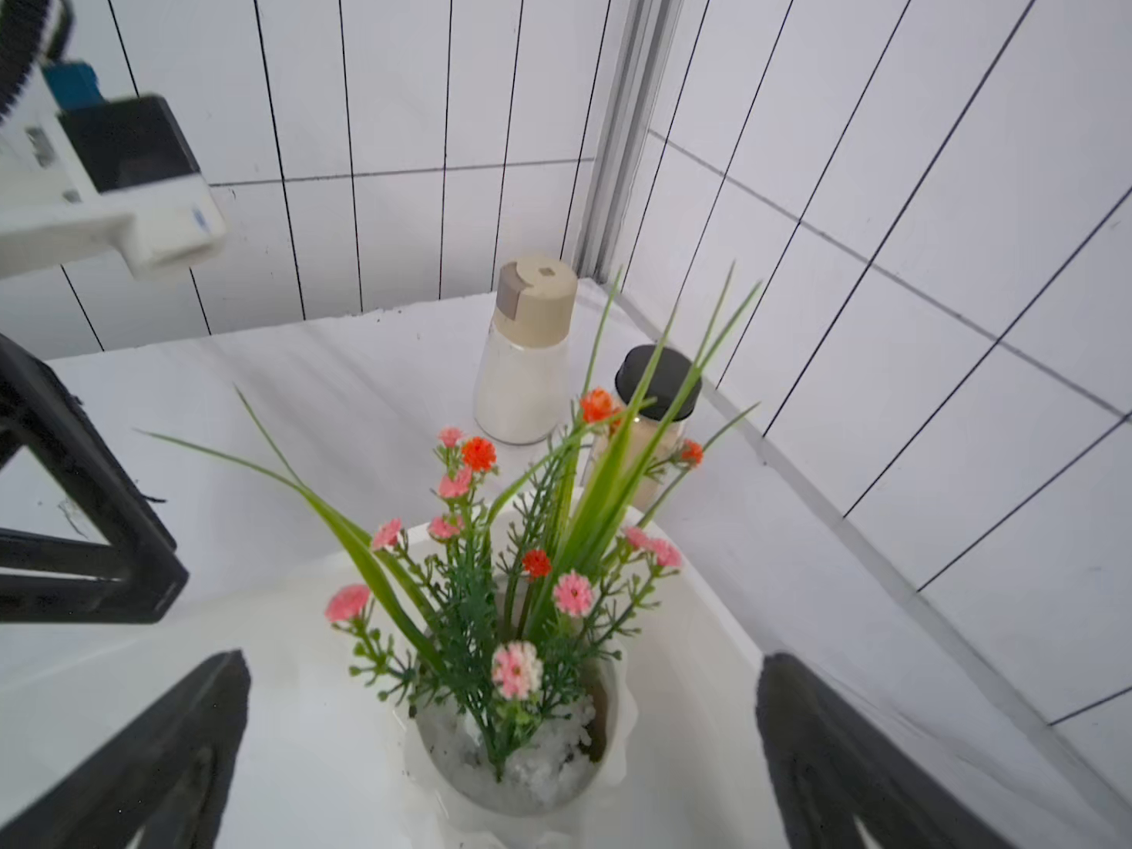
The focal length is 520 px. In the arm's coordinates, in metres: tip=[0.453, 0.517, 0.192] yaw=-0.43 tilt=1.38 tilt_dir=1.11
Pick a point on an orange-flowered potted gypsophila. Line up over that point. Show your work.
Orange-flowered potted gypsophila: at (514, 603)
Spot straight below the gripper: (458, 833)
Error right in the image ≈ 0.010 m
Error up in the image ≈ 0.044 m
Image right, in the arm's axes = (cos(yaw), sin(yaw)) = (cos(-0.43), sin(-0.43)) = (0.909, -0.417)
Image up, in the arm's axes = (-sin(yaw), cos(yaw)) = (0.417, 0.909)
Move = error right × image right + error up × image up = 0.010 × (0.909, -0.417) + 0.044 × (0.417, 0.909) = (0.027, 0.036) m
Goal = tip + move = (0.453, 0.517) + (0.027, 0.036) = (0.480, 0.553) m
Length of the move = √(0.027² + 0.036²) = 0.045 m
Lined up before the move (within 0.02 m)? 0.045 ≥ 0.02, so no
